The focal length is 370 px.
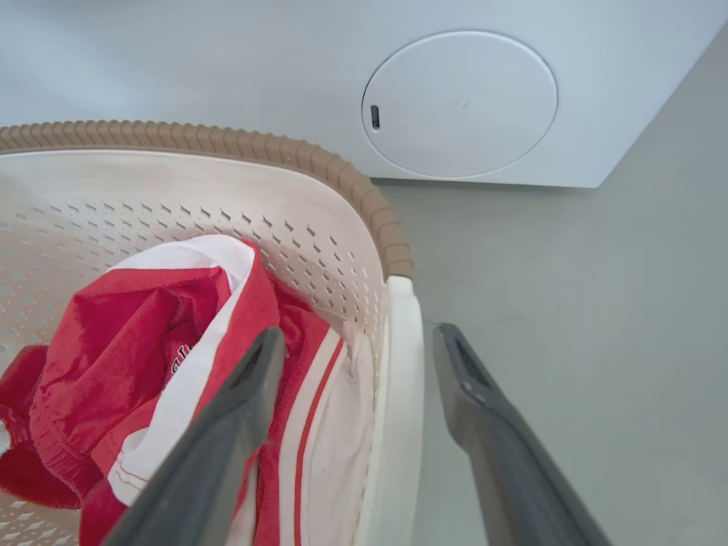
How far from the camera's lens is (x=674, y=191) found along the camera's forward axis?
293 millimetres

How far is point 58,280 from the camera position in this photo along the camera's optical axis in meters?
0.238

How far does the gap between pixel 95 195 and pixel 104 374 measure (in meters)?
0.098

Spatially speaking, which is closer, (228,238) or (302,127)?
(228,238)

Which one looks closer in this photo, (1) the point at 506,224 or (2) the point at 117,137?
(2) the point at 117,137

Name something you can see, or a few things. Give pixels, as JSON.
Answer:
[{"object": "white washer", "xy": [458, 106]}]

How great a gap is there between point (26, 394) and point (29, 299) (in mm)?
64

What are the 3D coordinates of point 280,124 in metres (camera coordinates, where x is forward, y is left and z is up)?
(0.270, 0.059, 0.104)

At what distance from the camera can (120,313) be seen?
0.655ft

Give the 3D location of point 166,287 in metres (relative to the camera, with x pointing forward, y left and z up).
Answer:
(0.199, 0.107, -0.008)

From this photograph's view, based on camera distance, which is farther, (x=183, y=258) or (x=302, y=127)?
(x=302, y=127)

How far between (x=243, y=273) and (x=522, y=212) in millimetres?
222

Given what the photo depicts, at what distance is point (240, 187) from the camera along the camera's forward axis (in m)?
0.179

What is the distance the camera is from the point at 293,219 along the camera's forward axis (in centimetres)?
18.1

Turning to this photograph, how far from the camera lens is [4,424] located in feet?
0.634

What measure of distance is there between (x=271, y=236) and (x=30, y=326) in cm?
18.9

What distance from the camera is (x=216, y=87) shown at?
0.794 feet

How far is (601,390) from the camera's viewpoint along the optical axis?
0.803ft
